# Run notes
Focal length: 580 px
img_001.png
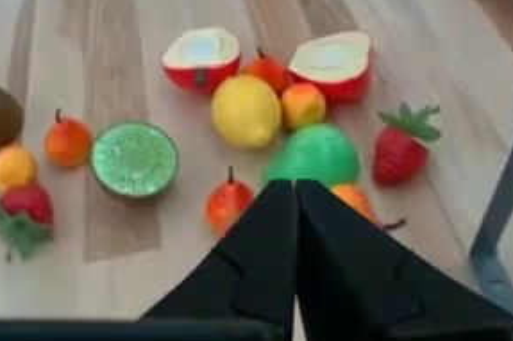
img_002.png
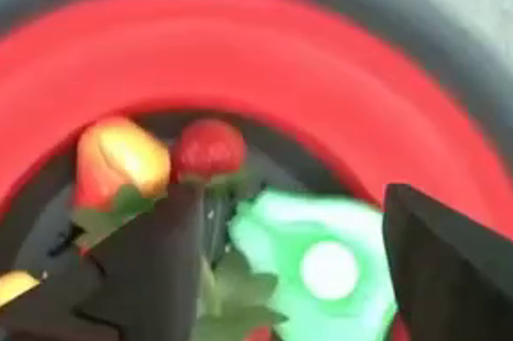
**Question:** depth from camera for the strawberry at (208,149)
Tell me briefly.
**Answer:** Looks like 19.1 centimetres.

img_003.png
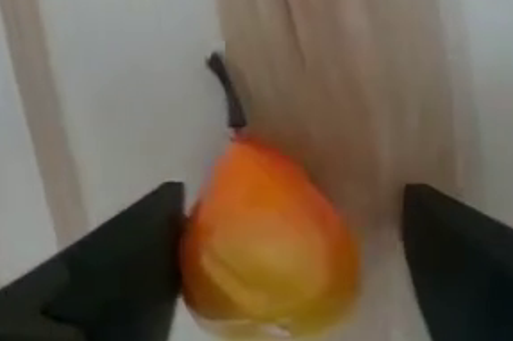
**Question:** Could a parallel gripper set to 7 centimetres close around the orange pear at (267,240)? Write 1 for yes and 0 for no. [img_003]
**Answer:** 1

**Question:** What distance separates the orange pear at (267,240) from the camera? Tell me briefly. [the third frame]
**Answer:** Around 9.0 centimetres.

